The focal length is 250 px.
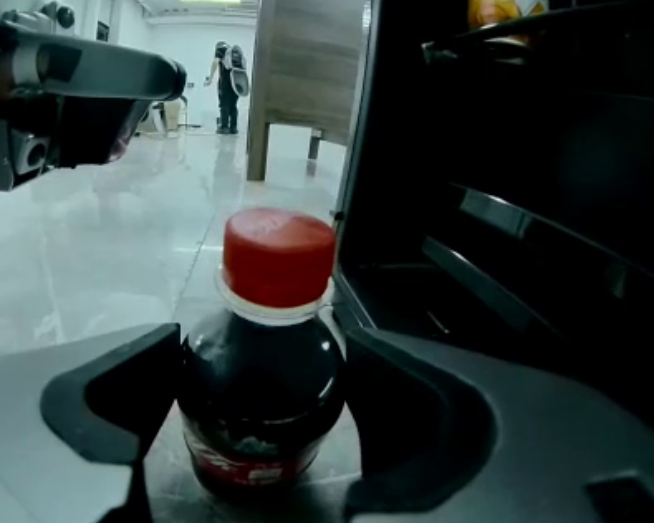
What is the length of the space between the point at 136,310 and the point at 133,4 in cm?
659.6

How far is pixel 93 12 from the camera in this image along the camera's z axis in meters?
1.438

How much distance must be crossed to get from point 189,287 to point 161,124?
371.9 centimetres

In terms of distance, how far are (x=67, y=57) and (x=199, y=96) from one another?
6.505 meters

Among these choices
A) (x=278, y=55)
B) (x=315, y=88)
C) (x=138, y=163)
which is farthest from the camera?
(x=138, y=163)

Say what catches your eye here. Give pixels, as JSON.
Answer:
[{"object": "soda bottle", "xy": [260, 399]}]

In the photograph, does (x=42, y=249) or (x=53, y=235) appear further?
(x=53, y=235)

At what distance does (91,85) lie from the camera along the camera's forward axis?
7.1 cm

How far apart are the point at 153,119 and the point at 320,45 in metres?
3.330

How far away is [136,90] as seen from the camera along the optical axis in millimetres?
88

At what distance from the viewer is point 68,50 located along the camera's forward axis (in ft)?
0.171

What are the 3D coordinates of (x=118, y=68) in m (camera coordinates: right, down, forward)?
(-0.109, -0.101, 0.076)

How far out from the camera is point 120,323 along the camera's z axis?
19.3cm

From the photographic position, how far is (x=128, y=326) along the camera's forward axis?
194mm

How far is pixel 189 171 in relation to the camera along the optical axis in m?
0.788

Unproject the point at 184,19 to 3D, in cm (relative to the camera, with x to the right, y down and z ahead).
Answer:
(-301.9, -552.8, 332.2)

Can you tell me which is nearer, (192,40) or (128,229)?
(128,229)

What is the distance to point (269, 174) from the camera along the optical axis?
91.1cm
